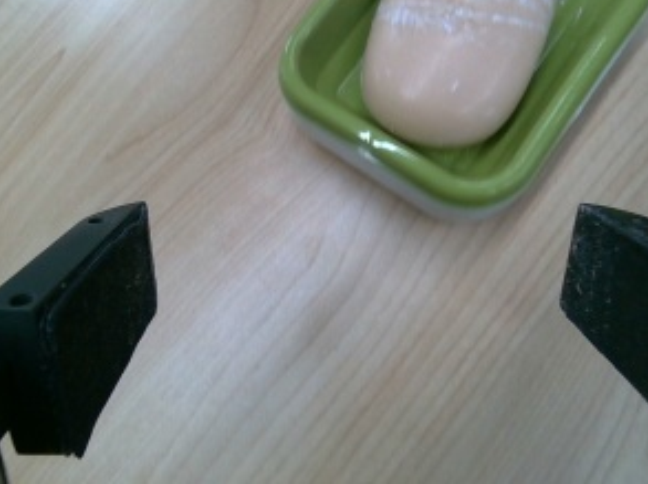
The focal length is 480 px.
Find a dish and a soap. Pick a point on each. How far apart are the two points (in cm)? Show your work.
Dish: pixel (328, 109), depth ≈ 16.1 cm
Soap: pixel (458, 43), depth ≈ 15.5 cm
Gap across the image ≈ 4.7 cm
Depth gap = 16.1 − 15.5 = 0.6 cm
Distance = √(gap across the image² + depth gap²) = √(4.7² + 0.6²) = 4.7 cm
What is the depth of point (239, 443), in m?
0.174
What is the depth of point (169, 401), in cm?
18.1
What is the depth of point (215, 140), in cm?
20.2
